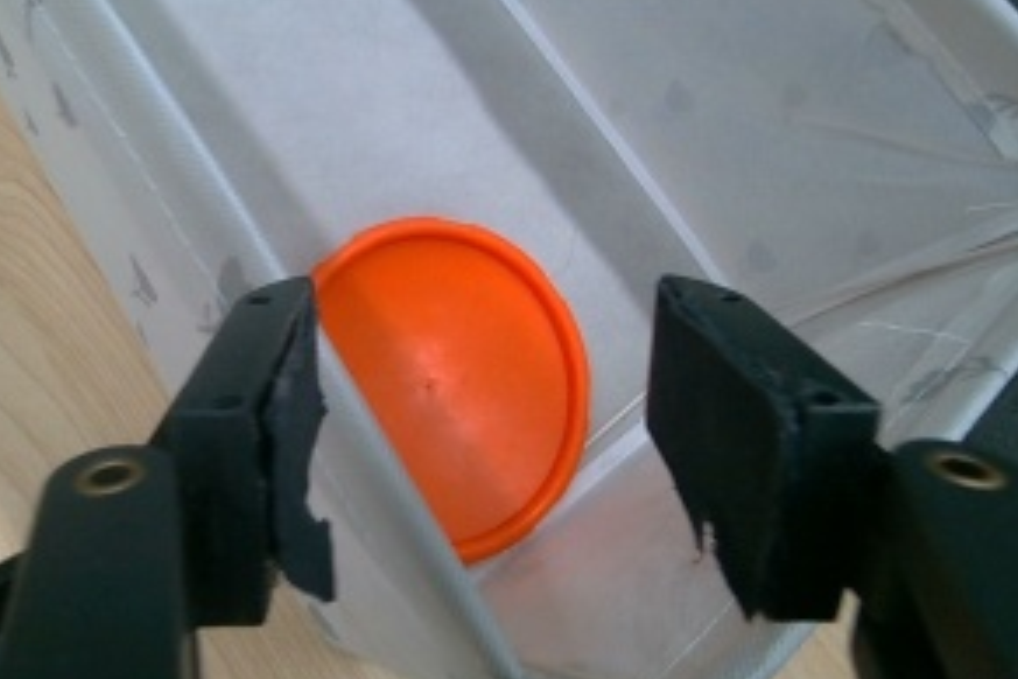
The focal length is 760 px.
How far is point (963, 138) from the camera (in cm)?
29.0
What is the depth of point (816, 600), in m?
0.076
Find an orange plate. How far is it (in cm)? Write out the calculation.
Location: (446, 320)
Endpoints: (389, 225), (555, 501)
Apparent size = sqrt((555 - 389)^2 + (501 - 225)^2) = 322 px
True size ≈ 14.5 cm
Distance = focal length * true size / apparent size = 760 * 14.5 / 322 = 34.2 cm
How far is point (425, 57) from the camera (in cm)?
41.4
